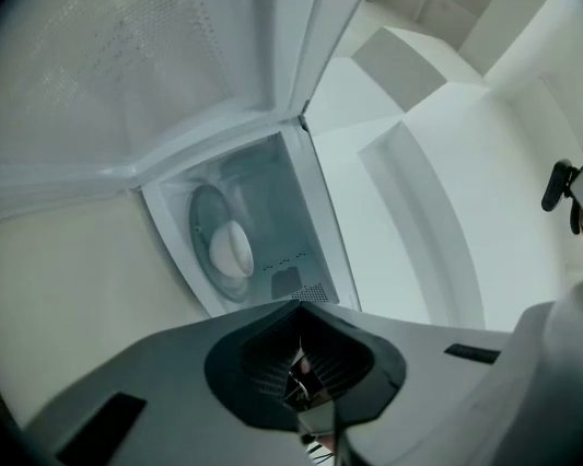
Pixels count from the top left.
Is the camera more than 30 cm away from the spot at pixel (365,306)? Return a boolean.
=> true
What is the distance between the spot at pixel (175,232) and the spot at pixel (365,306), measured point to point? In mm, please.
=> 599 mm
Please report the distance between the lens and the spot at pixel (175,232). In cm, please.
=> 20.1 cm
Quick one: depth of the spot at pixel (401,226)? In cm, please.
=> 55.4 cm
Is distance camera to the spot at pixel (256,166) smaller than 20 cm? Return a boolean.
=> false
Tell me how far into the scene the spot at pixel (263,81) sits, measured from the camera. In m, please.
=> 0.084 m
